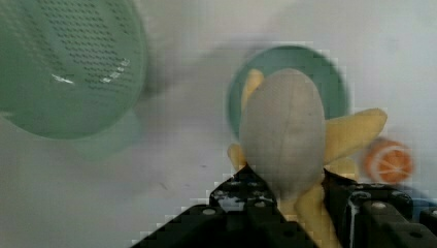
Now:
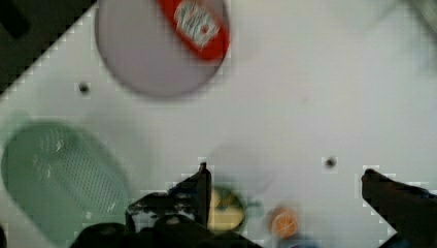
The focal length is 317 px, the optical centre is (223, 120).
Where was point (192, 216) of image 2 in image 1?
on the gripper
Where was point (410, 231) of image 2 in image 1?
on the gripper
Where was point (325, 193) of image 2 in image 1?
out of view
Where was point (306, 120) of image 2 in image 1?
out of view
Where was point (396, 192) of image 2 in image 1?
on the gripper
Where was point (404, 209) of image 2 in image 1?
on the gripper
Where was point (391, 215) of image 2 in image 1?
on the gripper
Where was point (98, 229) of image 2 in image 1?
on the gripper
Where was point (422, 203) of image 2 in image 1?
on the gripper
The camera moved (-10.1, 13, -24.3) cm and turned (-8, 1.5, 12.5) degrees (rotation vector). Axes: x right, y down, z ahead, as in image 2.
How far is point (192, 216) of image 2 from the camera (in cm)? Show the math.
Same point in image 1: it moves with the camera, so can't triangulate
Depth: about 10.9 cm
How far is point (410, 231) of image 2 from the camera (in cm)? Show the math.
Same point in image 1: it moves with the camera, so can't triangulate
Depth: about 12.8 cm
